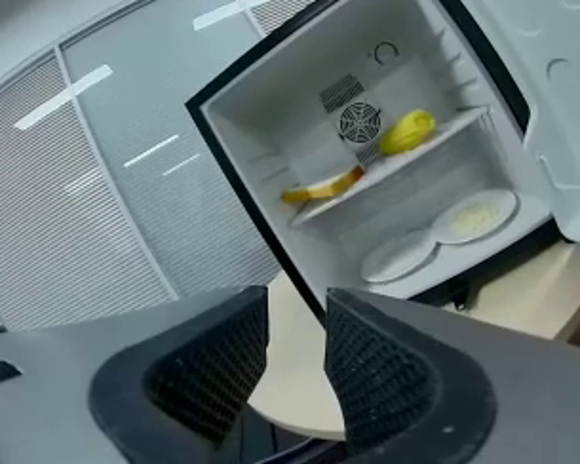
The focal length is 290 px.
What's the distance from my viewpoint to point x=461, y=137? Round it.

0.5 meters.

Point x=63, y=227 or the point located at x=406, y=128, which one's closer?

The point located at x=406, y=128.

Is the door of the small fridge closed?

No, it's open.

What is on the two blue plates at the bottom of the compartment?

The plates are white, not blue; one has a small pale pile on it and the other looks empty.

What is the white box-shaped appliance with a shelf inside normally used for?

Keeping food cold.

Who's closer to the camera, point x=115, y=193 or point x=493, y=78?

Point x=493, y=78.

